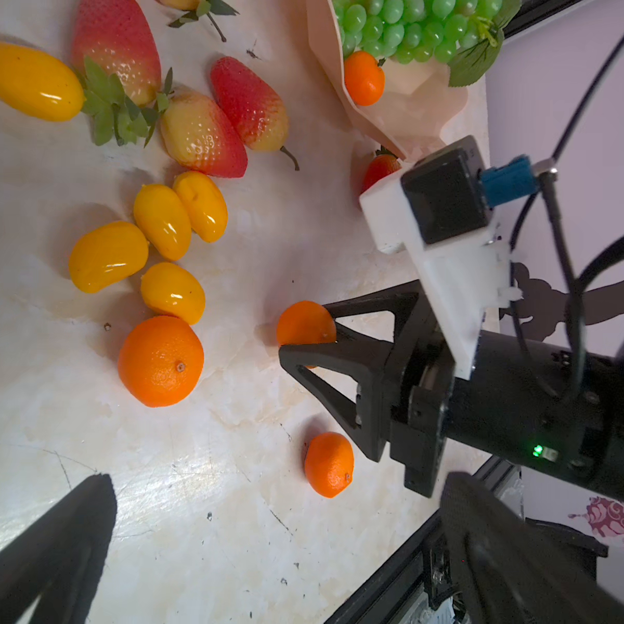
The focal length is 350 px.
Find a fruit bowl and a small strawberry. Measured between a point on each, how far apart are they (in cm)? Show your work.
Fruit bowl: pixel (420, 102), depth: about 36.4 cm
Small strawberry: pixel (112, 37), depth: about 15.6 cm
Gap in the image plane: about 24.1 cm
Depth gap = 36.4 - 15.6 = 20.8 cm
Distance = sqrt(gap in the image plane^2 + depth gap^2) = sqrt(24.1^2 + 20.8^2) = 31.8 cm
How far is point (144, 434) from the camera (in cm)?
18.6
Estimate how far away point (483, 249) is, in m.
0.15
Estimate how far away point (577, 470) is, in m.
0.14
